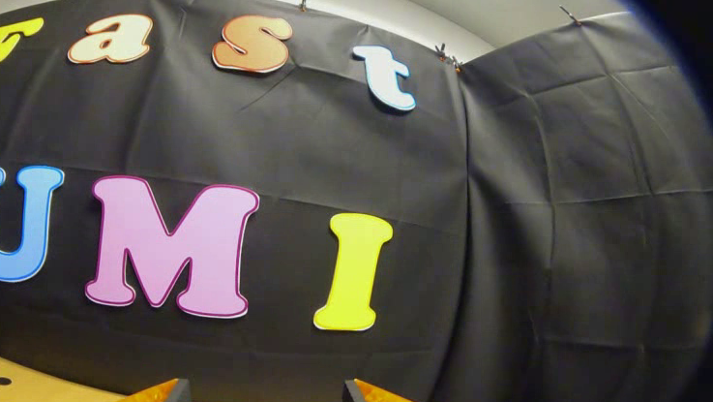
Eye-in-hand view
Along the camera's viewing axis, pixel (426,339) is 78.0 cm out.
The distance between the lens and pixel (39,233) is 37.4 cm.
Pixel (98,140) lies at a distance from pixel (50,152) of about 11.8 cm.
